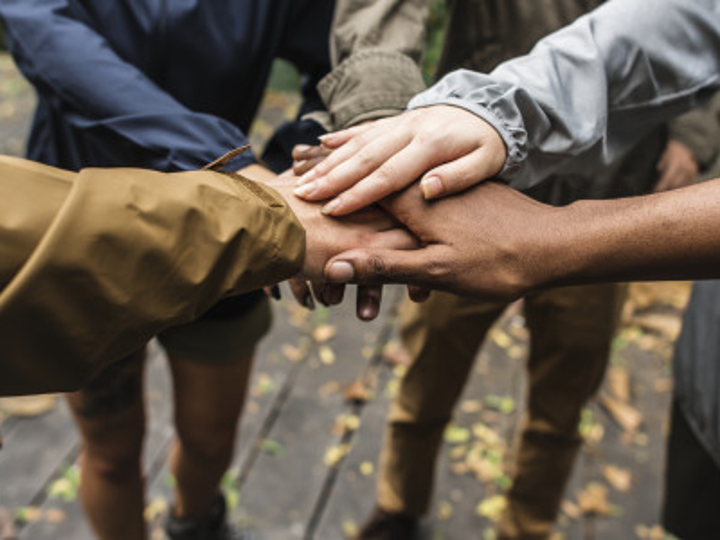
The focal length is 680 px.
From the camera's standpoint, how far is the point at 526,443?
2.45 m

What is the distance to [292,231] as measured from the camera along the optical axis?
141 centimetres

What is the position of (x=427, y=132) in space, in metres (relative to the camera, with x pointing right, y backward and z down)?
(0.15, -1.54, -0.31)

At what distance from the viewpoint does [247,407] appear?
330cm

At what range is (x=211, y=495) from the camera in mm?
2502

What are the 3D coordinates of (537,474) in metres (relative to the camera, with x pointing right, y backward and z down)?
(0.64, -2.46, 0.74)

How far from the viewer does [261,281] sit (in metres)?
1.38

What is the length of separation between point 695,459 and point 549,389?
538 millimetres

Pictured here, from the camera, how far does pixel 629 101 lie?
168 cm

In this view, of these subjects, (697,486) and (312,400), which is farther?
(312,400)

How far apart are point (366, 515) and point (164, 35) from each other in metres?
2.05

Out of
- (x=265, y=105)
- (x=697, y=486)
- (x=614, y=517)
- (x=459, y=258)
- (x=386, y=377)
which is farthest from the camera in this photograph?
(x=265, y=105)

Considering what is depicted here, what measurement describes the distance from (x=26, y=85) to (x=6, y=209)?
233 inches

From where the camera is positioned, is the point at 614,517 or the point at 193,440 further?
the point at 614,517

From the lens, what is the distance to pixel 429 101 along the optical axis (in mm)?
1621

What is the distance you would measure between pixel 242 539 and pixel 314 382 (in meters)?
0.95

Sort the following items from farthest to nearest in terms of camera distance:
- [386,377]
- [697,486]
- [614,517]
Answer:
[386,377] > [614,517] > [697,486]

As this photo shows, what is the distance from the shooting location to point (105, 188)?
1102mm

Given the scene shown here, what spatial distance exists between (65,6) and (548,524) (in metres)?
2.35

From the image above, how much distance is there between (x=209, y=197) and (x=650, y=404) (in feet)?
10.0

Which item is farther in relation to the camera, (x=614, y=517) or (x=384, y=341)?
(x=384, y=341)

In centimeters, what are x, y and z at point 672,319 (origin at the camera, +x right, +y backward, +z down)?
(190, -413, 30)

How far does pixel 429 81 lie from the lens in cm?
215
